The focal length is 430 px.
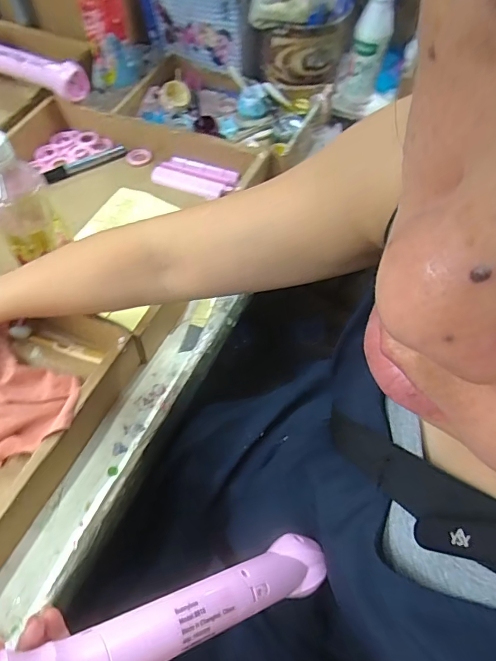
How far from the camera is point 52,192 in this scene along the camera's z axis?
66.1cm

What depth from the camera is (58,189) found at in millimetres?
666

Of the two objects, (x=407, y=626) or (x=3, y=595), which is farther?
(x=3, y=595)

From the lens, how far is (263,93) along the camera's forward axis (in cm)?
76.2

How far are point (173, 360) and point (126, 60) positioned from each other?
0.520m

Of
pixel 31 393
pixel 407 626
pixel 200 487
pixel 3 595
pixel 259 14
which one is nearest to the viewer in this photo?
pixel 407 626

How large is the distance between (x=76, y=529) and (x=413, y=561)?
0.963ft

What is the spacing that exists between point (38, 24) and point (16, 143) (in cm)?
28.0

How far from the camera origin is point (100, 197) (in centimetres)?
69.1

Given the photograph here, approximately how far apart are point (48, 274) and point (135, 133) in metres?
0.401

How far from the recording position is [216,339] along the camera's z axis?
521mm

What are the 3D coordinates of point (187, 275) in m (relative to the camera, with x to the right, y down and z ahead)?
(-0.052, -0.044, 0.369)

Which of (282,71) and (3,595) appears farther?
(282,71)

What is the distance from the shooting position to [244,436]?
0.535m

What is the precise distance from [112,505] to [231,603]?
16.5 centimetres

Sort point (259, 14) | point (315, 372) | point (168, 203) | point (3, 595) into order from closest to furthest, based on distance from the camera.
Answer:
1. point (3, 595)
2. point (315, 372)
3. point (168, 203)
4. point (259, 14)

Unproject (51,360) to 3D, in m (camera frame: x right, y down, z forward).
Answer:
(-0.229, 0.036, 0.481)

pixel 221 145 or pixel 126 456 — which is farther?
pixel 221 145

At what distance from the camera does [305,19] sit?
0.696 meters

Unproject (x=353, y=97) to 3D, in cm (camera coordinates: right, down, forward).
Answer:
(17.0, -38.0, 80.0)

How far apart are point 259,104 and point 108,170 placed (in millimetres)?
267

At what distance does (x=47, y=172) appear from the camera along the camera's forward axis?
0.666 metres

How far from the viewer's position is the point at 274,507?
0.420 metres
